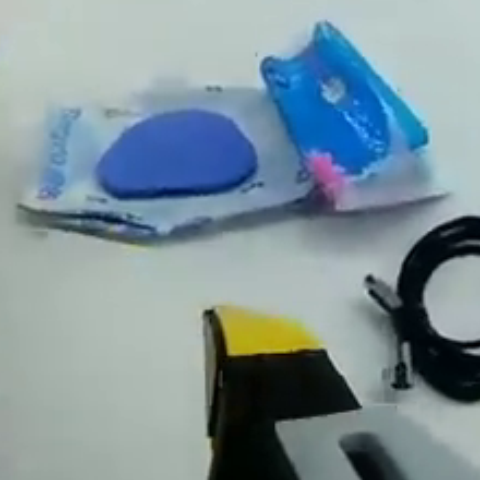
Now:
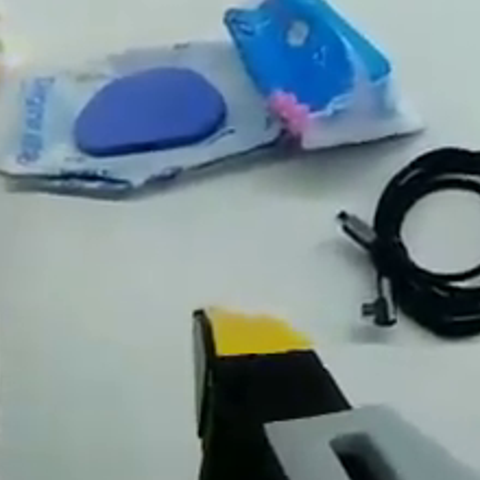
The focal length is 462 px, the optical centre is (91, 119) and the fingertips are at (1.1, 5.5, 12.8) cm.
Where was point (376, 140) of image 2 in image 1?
[405, 204]
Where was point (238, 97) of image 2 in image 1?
[270, 148]
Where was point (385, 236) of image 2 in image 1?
[408, 302]
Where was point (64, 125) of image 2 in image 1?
[89, 162]
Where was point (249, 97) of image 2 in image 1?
[281, 150]
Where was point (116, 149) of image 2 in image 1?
[142, 192]
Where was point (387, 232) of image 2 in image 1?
[410, 297]
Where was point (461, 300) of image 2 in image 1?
[475, 366]
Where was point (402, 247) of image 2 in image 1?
[424, 313]
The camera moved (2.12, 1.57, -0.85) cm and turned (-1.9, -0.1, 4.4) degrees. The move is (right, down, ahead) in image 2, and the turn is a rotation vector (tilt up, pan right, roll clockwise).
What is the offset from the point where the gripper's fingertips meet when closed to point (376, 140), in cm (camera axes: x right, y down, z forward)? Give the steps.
Match in image 1: (405, 204)
Lens distortion: too large to triangulate
Depth ≈ 24.2 cm
Right of the camera ≈ 17.3 cm
Down from the camera ≈ 1.3 cm
From the fingertips = (right, down, depth) − fingertips = (17.3, 1.3, 24.2) − (1.1, 5.5, 12.8) = (16.2, -4.2, 11.4) cm
Between the fingers? no
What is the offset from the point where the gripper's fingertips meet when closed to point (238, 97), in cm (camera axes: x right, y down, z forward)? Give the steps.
Match in image 1: (270, 148)
Lens distortion: too large to triangulate
Depth ≈ 30.5 cm
Right of the camera ≈ 10.1 cm
Down from the camera ≈ -1.6 cm
From the fingertips = (right, down, depth) − fingertips = (10.1, -1.6, 30.5) − (1.1, 5.5, 12.8) = (9.0, -7.1, 17.7) cm
Between the fingers? no
